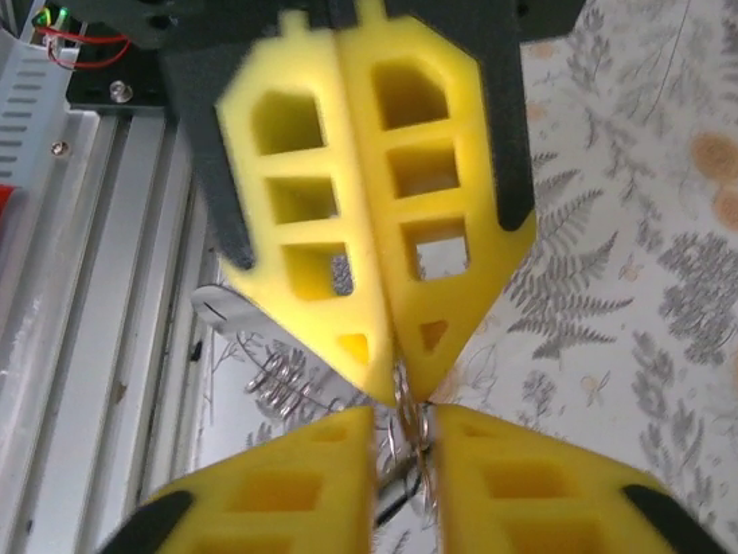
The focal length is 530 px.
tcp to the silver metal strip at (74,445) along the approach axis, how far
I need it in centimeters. 11.6 cm from the fingertips.
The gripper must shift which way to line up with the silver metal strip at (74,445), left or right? Easy: left.
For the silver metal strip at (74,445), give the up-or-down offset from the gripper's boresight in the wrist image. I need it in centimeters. 13.0 cm down relative to the gripper axis.
